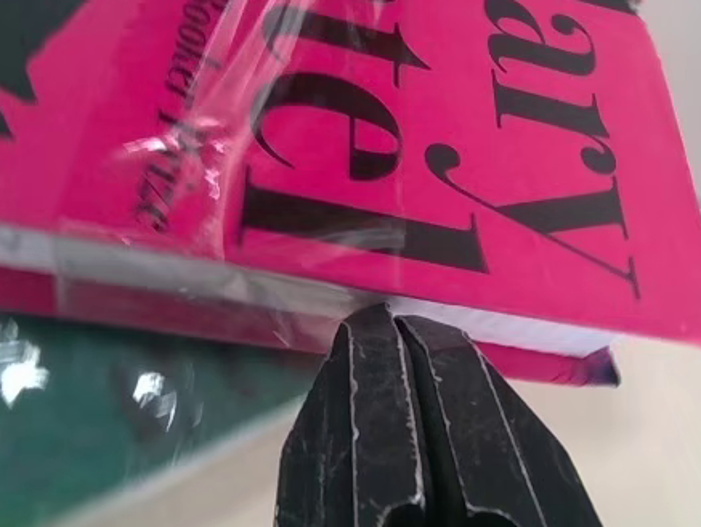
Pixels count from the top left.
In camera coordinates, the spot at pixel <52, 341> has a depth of 10.5 centimeters.
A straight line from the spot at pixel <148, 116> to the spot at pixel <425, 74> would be 5.0 centimeters long.
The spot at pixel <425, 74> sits 11.5 centimeters from the camera.
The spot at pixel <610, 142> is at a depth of 12.4 centimeters.
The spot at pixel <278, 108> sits 10.2 centimeters from the camera.
